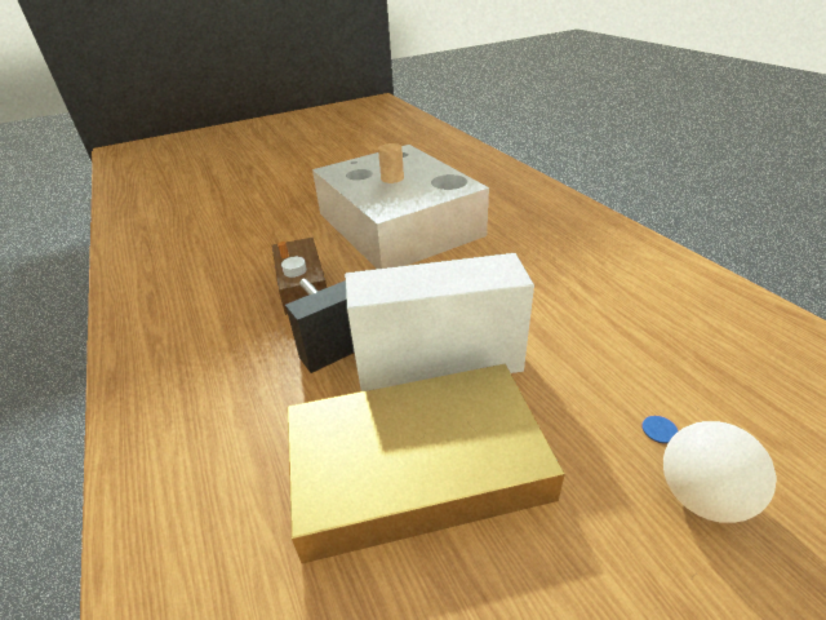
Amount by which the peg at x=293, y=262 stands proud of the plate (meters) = 0.009
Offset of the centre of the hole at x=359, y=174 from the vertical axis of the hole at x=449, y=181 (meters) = 0.110
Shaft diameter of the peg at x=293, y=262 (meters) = 0.022
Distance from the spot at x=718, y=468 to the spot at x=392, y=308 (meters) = 0.214
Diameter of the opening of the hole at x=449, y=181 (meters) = 0.041
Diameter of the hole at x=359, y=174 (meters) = 0.032
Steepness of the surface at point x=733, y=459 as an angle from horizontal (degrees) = 23
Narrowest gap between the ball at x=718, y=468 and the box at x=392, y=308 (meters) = 0.118
